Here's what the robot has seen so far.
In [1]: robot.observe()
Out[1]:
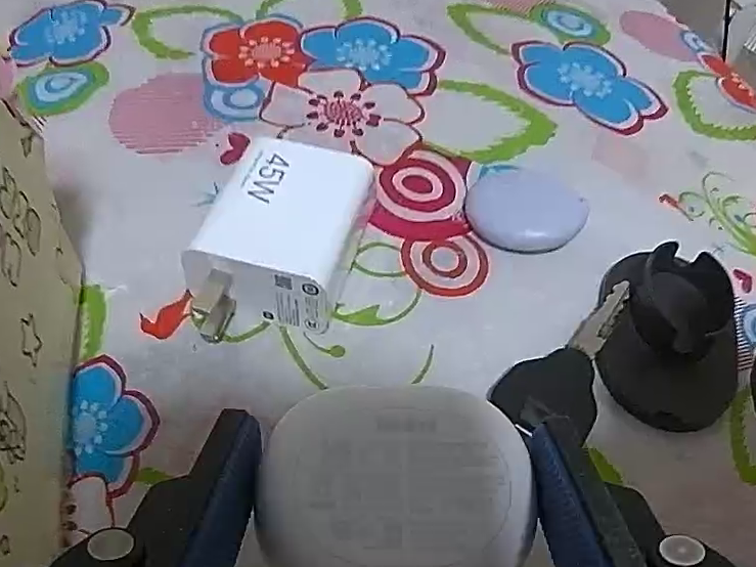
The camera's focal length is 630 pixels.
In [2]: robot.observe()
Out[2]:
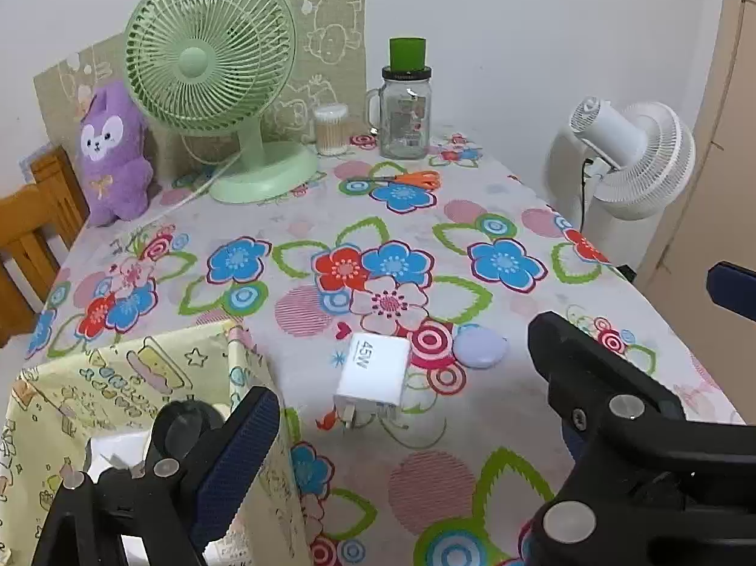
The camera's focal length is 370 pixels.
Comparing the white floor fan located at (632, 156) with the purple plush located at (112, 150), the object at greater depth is the white floor fan.
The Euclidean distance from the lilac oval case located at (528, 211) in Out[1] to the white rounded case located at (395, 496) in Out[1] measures 5.7 inches.
